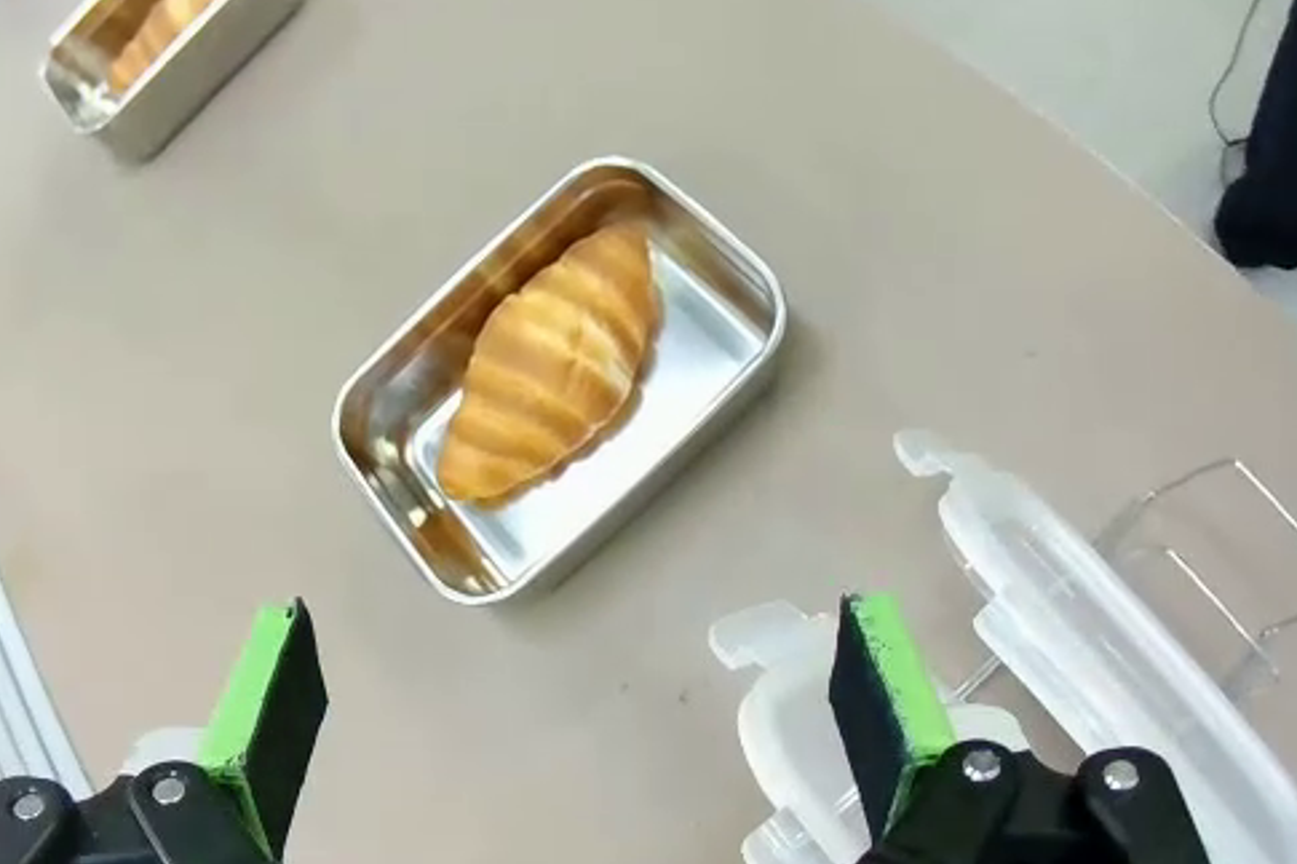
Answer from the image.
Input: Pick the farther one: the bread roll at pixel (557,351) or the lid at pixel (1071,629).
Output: The bread roll lies farther out.
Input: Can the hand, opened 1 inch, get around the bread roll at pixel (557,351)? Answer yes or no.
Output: No
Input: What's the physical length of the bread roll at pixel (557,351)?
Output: I'd put the bread roll at pixel (557,351) at 5.1 inches.
